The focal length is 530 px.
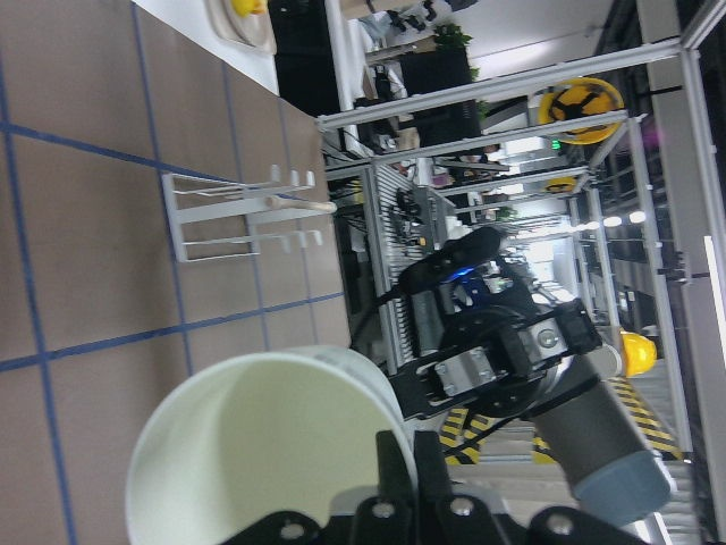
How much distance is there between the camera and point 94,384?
1.874 feet

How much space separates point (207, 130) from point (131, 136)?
17.3 centimetres

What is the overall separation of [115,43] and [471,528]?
29.06 inches

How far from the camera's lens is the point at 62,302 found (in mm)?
547

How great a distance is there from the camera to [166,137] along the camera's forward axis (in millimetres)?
734

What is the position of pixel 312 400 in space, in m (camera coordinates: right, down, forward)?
(-0.022, 0.050, 0.211)

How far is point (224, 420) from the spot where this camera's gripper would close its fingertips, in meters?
0.07

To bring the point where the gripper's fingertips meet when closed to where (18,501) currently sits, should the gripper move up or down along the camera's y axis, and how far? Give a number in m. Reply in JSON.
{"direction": "down", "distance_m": 0.149}

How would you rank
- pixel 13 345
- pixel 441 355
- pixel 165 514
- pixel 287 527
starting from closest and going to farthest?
pixel 287 527 < pixel 165 514 < pixel 441 355 < pixel 13 345

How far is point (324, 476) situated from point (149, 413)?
50.3 centimetres

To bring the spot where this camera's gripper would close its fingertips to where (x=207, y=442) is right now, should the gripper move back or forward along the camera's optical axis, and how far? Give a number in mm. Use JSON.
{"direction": "forward", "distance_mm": 28}

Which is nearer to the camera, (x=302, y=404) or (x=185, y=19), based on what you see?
(x=302, y=404)

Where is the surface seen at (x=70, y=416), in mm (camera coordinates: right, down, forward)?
(-303, 145, 539)

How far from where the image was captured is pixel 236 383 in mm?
194

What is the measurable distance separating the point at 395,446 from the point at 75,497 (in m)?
0.52

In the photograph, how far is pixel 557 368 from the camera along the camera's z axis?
0.35 m

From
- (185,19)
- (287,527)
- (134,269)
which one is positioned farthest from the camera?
(185,19)

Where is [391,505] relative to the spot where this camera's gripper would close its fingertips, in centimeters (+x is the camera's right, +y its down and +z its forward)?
(-0.7, -0.8, -4.7)

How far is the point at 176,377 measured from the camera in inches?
27.19

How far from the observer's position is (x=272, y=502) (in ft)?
0.67

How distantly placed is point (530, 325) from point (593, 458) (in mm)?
123

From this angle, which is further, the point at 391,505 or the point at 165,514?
the point at 165,514

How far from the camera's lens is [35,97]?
0.55 m

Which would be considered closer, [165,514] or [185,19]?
[165,514]

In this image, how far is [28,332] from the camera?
0.51m

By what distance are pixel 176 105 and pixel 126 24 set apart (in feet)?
0.39

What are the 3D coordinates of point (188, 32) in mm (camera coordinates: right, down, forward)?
(-279, -382, 828)
